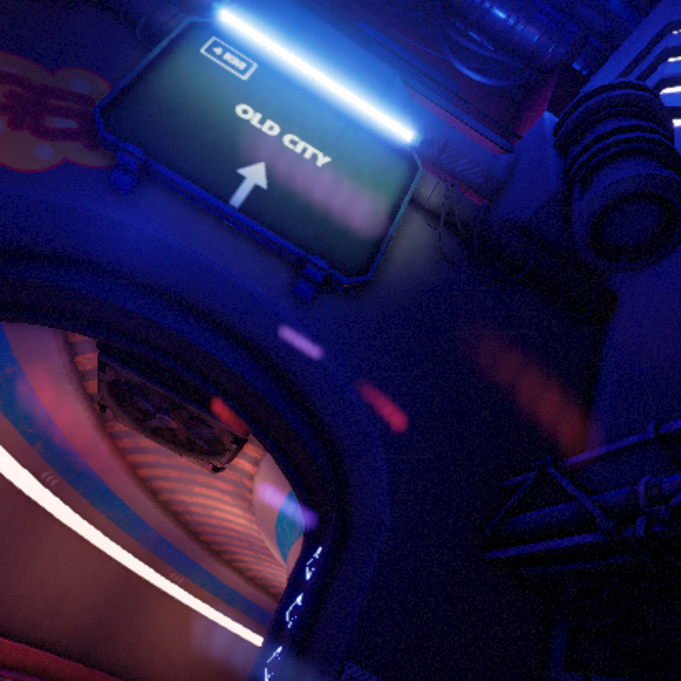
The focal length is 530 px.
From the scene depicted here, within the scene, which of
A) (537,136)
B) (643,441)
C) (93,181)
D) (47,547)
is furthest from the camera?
(47,547)

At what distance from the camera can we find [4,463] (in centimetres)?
2282

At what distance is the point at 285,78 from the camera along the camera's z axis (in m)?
16.2

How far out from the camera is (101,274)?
14.5 m

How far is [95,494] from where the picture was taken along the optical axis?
1122 inches

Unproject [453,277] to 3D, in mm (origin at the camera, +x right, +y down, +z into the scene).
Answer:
(3174, -1683, 16095)

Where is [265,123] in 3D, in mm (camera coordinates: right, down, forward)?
(-2088, -5685, 15050)

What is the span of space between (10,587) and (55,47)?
24.8 m

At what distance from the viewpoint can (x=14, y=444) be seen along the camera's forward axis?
21981mm

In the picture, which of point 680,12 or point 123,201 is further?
point 680,12

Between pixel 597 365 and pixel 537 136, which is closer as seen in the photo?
pixel 597 365

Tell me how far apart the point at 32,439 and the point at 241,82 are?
17.7 metres

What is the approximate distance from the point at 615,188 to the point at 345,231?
660 centimetres

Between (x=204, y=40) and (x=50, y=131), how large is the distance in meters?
5.20

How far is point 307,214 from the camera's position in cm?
1411

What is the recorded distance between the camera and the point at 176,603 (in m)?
37.5

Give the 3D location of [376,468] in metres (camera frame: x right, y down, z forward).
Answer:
(0.84, 3.15, 12.64)

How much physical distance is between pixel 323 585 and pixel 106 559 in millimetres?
25098

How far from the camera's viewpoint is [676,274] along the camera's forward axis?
17.6 m

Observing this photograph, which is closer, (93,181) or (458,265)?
(93,181)

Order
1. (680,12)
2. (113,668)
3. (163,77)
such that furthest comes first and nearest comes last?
(113,668)
(680,12)
(163,77)

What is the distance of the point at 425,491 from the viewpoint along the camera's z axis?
12.4 m

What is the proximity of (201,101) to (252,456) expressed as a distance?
12.3 meters
